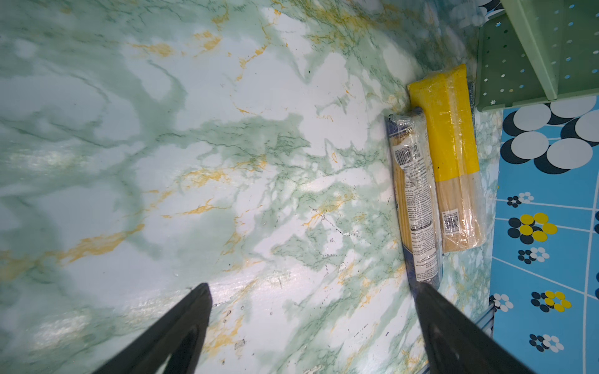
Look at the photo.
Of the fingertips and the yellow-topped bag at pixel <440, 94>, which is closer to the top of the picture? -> the yellow-topped bag at pixel <440, 94>
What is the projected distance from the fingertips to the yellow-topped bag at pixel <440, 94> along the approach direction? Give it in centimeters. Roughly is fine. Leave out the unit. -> 25
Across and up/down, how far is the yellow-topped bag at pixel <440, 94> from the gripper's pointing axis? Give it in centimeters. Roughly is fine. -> right by 18, up by 5
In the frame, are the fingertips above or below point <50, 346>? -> above
